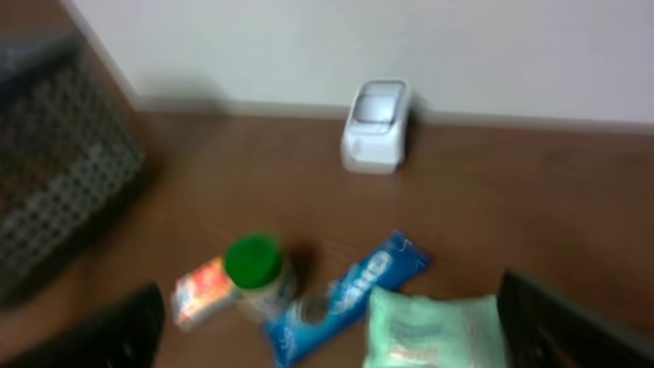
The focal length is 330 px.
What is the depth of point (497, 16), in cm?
44.8
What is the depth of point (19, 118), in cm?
43.9
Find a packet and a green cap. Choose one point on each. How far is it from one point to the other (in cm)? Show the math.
Packet: at (317, 317), depth ≈ 35.0 cm
Green cap: at (252, 256), depth ≈ 35.6 cm
Gap across the image ≈ 9.4 cm
Depth gap = 35.6 − 35.0 = 0.6 cm
Distance = √(gap across the image² + depth gap²) = √(9.4² + 0.6²) = 9.4 cm
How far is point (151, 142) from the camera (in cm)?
75.5
